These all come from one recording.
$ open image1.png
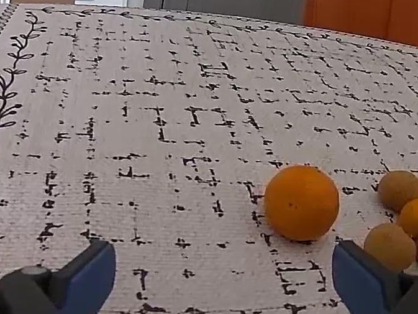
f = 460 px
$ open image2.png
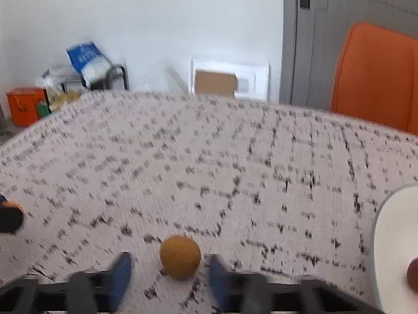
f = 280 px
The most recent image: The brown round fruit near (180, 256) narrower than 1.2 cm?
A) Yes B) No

B

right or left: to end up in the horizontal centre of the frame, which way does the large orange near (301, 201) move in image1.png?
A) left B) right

A

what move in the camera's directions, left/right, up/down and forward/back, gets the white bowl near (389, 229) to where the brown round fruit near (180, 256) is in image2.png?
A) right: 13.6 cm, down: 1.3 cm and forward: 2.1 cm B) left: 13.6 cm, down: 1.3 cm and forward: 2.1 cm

B

